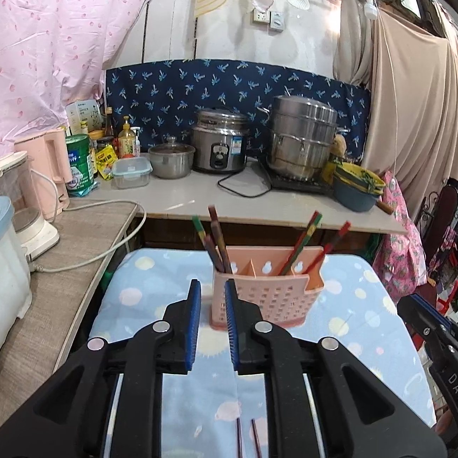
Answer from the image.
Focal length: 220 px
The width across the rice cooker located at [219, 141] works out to 23 centimetres.
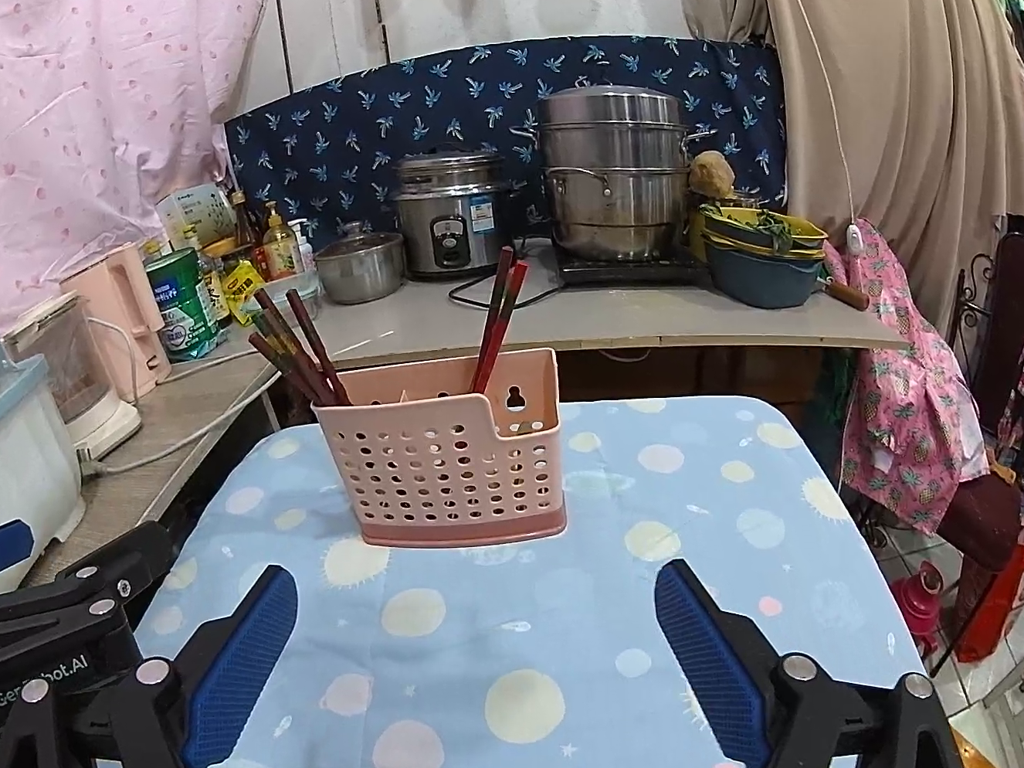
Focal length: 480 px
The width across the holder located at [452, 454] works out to 18 centimetres.
